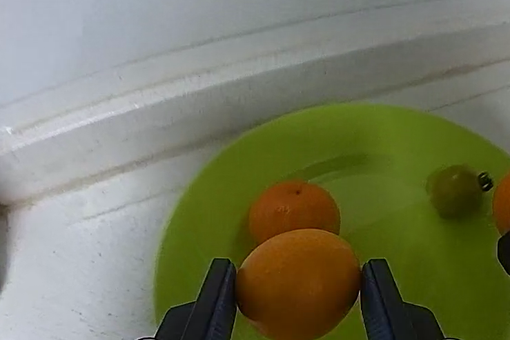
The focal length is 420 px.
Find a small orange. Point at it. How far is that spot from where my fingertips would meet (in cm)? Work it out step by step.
Where the fingertips would meet: pixel (296, 273), depth ~ 13.1 cm
Small orange: pixel (297, 287), depth ~ 10.8 cm
Ahead = object depth - fingertip depth = 10.8 - 13.1 = -2.3 cm
Right of the fingertips ~ 0.0 cm
Down from the fingertips ~ -0.2 cm
Distance = sqrt(ahead**2 + right**2 + down**2) = sqrt((-2.3)**2 + 0.0**2 + (-0.2)**2) = 2.3 cm
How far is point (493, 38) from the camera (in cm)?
31.7
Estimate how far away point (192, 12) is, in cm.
21.4
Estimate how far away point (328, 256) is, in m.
0.12
